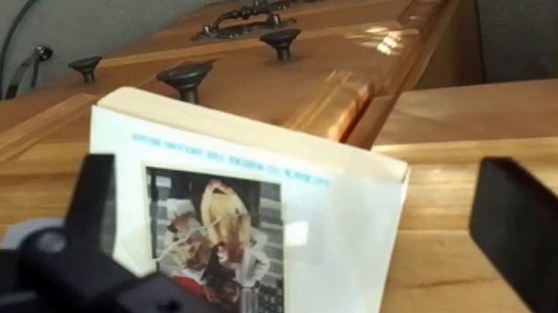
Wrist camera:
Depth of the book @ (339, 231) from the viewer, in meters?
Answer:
0.210 meters
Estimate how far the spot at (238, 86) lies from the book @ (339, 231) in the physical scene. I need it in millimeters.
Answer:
201 millimeters
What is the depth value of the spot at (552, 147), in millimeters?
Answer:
238 millimeters
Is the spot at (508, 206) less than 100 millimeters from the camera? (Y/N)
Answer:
N
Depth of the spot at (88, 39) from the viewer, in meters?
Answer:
1.149 meters
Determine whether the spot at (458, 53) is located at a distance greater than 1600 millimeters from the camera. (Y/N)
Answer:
N
